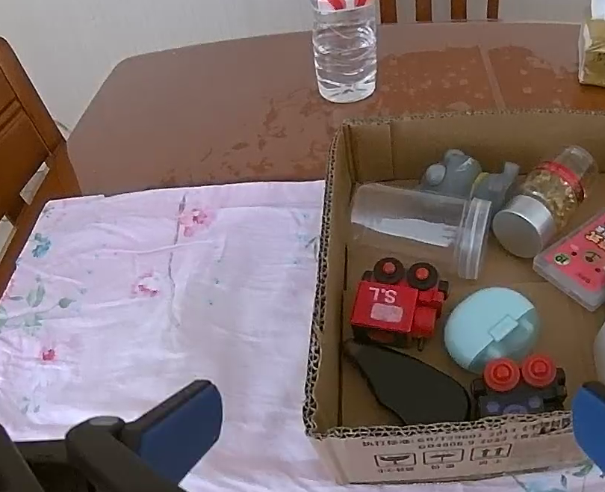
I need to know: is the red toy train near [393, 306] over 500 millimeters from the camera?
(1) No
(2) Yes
(1)
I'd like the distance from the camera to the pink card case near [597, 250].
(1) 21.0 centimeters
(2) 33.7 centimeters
(2)
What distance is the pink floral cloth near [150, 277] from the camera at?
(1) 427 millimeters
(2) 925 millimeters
(1)
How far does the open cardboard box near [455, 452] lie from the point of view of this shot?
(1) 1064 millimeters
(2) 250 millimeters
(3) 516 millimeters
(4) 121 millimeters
(2)
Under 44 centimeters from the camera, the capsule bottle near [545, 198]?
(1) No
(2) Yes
(2)
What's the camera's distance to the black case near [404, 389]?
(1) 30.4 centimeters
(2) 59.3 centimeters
(1)
